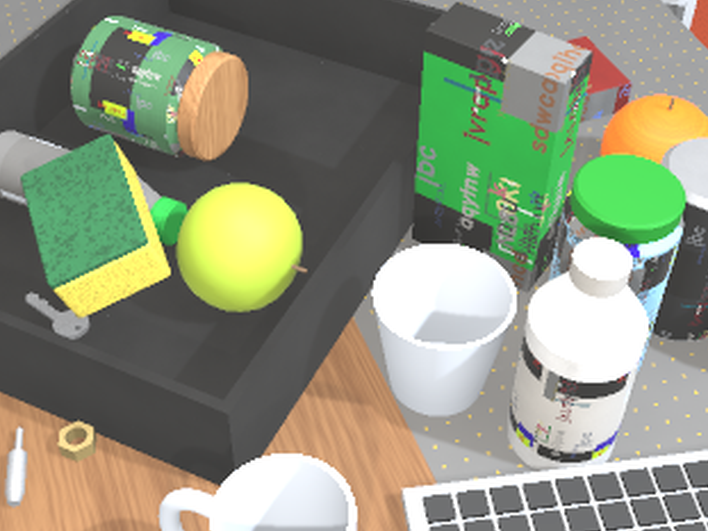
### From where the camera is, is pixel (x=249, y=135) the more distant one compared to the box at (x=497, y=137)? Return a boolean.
true

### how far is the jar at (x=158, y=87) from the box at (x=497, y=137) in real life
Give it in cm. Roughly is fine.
distance from the box at (x=497, y=137) to the jar at (x=158, y=87) is roughly 25 cm

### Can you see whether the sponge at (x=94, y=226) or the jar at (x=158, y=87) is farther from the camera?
Between the jar at (x=158, y=87) and the sponge at (x=94, y=226), the one that lies farther from the camera is the jar.

